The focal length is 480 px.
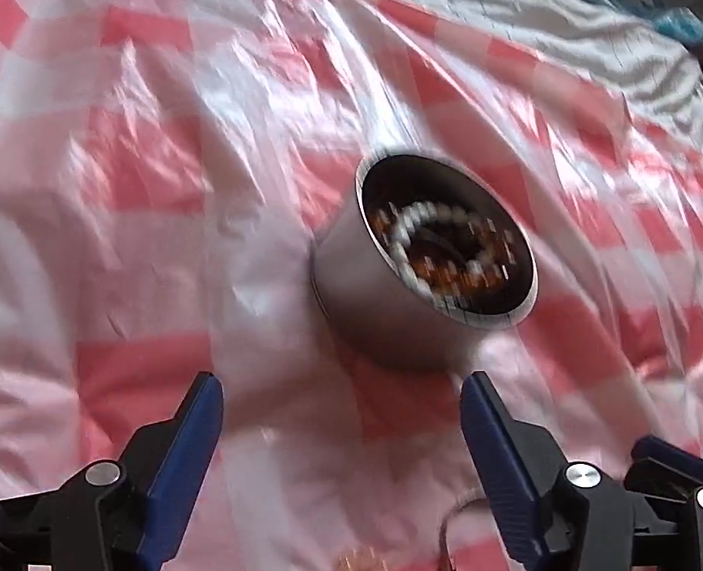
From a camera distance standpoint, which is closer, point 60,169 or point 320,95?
point 60,169

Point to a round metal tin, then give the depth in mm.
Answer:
(388,299), 184 mm

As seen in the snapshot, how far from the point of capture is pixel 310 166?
24.8 centimetres

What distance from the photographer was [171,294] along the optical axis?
18.1cm

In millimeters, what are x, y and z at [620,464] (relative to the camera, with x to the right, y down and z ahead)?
(148, 100, 219)

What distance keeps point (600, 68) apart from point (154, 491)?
30.34 inches

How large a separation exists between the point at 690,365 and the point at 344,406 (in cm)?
31.8

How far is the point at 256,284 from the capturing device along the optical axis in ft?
0.640

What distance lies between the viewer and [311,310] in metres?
0.204

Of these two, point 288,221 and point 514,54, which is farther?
point 514,54

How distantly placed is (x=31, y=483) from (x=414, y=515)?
0.481 feet

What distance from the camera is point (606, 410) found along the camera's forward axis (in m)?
0.232

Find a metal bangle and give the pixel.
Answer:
[458,538]

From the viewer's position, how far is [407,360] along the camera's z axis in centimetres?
20.5

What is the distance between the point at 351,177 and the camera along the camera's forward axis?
262mm

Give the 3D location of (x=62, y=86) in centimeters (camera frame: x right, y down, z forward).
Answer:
(-14.3, -9.7, 18.9)

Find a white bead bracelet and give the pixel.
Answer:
(419, 226)

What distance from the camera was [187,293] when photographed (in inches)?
7.18

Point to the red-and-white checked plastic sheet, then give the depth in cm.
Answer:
(34, 191), 15.7 cm

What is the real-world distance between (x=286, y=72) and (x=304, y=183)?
0.094 metres

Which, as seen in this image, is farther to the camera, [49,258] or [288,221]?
[288,221]
